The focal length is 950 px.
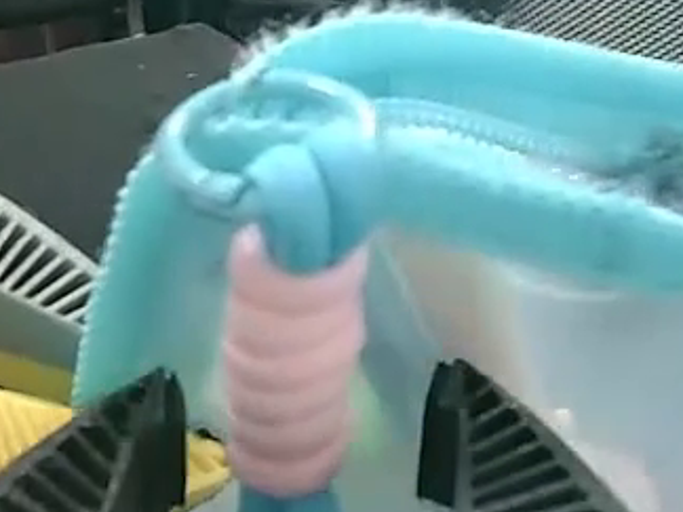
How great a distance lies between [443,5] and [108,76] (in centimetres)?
22.7

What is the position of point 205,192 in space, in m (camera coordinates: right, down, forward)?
(-0.016, -0.007, 0.111)

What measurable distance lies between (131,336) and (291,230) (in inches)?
1.51

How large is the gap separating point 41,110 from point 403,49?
50.3 centimetres

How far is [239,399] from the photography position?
0.402 feet

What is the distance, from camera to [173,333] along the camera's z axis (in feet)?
0.44

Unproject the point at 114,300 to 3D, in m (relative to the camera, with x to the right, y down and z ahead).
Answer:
(-0.032, 0.006, 0.132)

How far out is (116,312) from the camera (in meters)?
0.13

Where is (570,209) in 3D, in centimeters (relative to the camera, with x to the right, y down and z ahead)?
(2.8, -0.6, 12.0)

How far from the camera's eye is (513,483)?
105 millimetres

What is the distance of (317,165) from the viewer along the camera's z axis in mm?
109

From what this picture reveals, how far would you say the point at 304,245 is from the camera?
111 millimetres

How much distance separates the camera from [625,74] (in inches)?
5.09

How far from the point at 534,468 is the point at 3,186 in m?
0.45

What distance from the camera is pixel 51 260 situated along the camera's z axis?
0.17m

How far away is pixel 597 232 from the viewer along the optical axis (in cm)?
12.1
